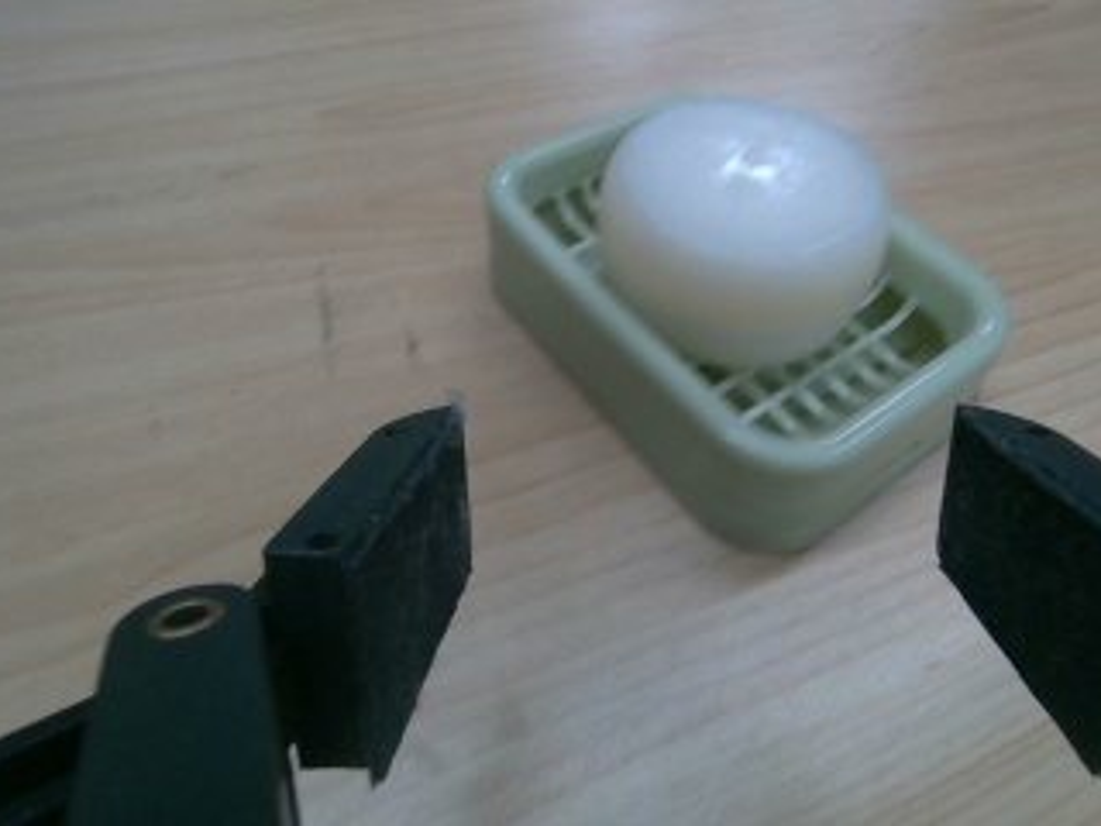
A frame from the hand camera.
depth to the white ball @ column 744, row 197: 15.4 centimetres.
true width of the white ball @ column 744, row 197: 6.2 centimetres.
